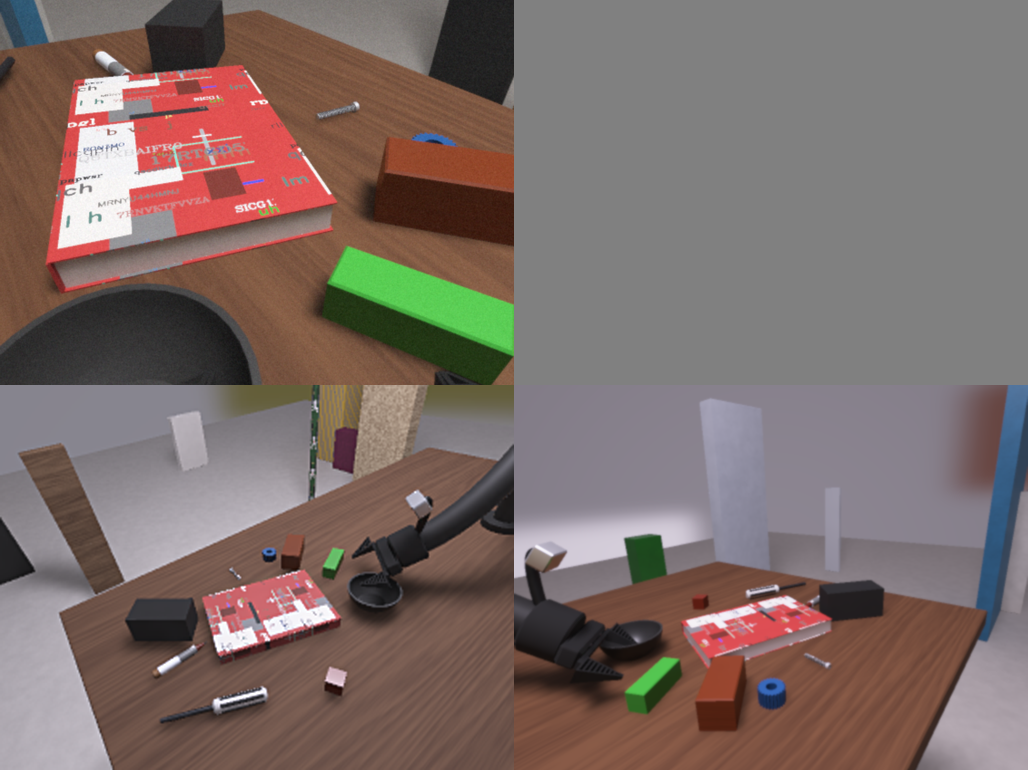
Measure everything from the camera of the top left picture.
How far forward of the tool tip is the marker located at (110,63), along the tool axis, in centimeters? 27.1cm
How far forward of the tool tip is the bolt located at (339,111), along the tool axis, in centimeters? 22.0cm
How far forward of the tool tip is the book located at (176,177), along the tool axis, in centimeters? 10.1cm
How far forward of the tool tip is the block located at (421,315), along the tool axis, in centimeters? 2.2cm
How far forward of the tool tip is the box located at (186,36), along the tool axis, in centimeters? 24.7cm
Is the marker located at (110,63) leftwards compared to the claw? yep
